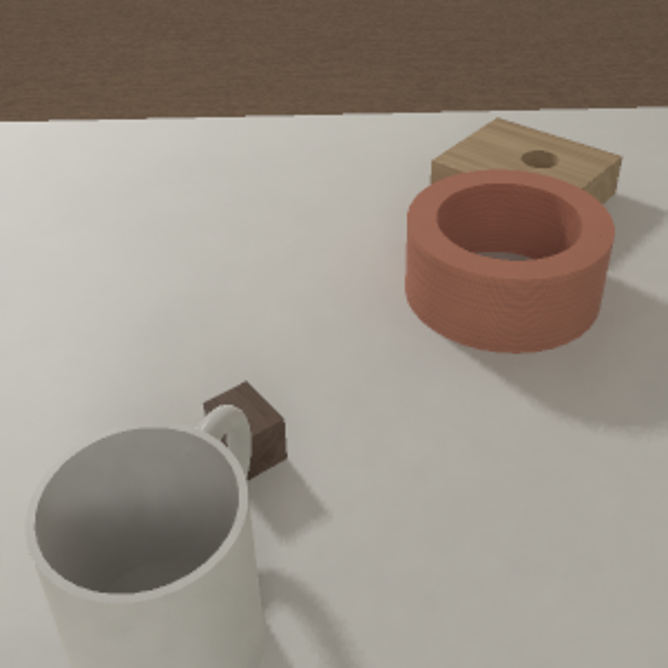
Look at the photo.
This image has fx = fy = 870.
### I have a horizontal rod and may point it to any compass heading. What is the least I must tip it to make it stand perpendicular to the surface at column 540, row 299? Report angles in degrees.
0°

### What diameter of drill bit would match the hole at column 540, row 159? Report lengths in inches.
1 in

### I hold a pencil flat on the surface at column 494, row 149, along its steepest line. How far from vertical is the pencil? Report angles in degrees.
90°

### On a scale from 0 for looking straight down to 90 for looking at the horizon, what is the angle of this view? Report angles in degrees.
49°

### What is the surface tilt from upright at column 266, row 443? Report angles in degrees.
1°

